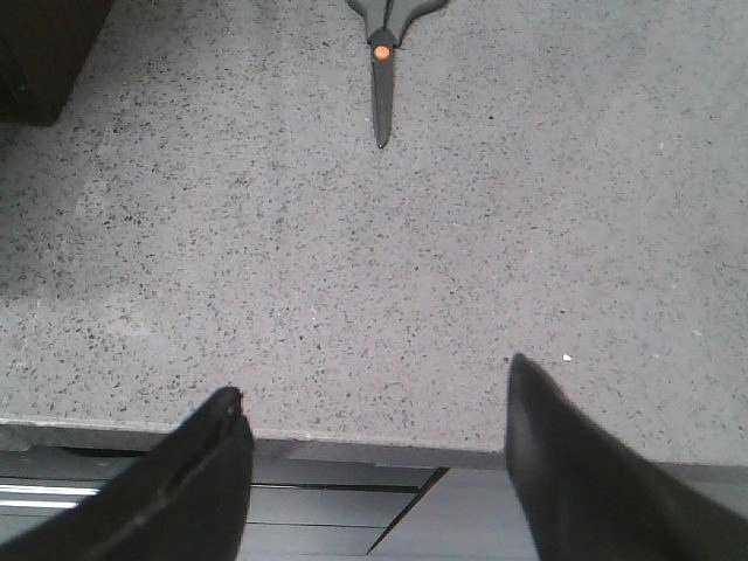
Along the gripper's pointing direction, the scissors at pixel (380,34) lies ahead of the fingertips by 34 cm.
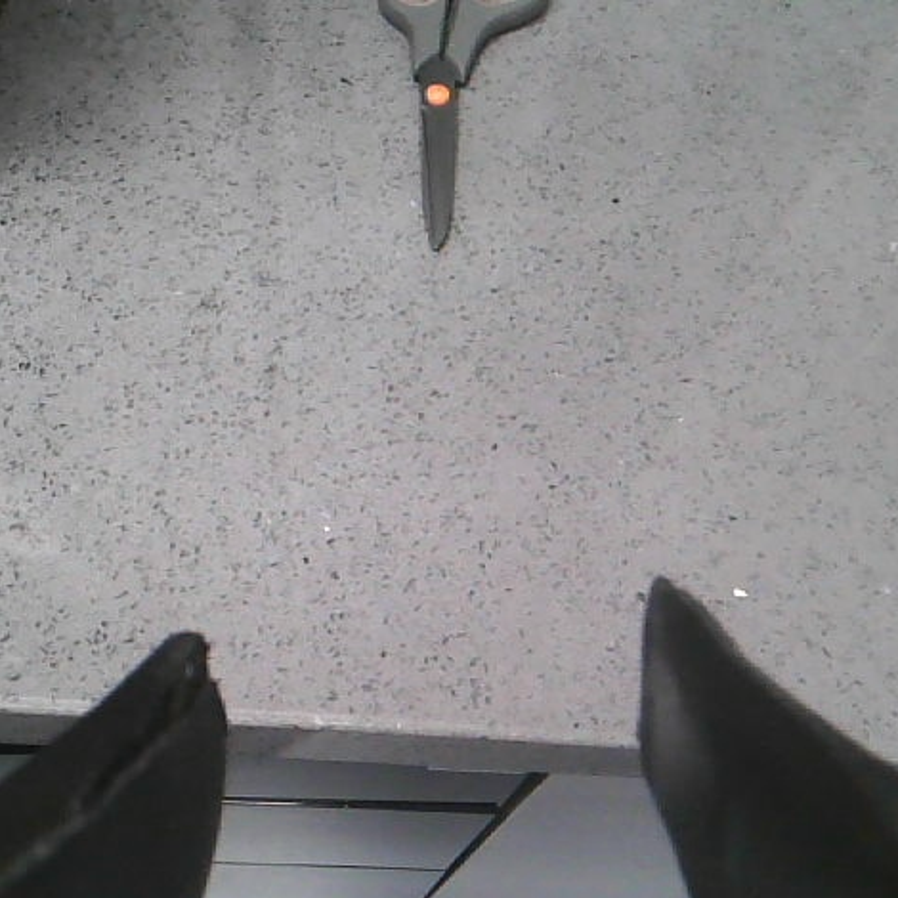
Along the gripper's pointing direction, the scissors at pixel (448,33) lies ahead of the fingertips by 35 cm.
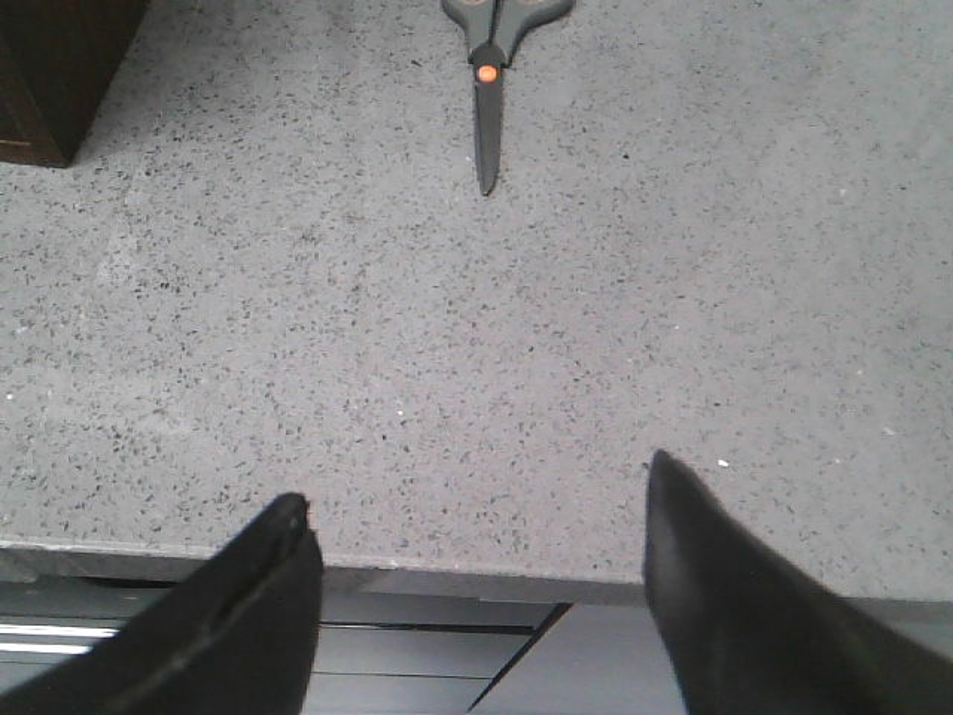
Along the gripper's pointing direction, the scissors at pixel (495,26) lies ahead of the fingertips by 35 cm.
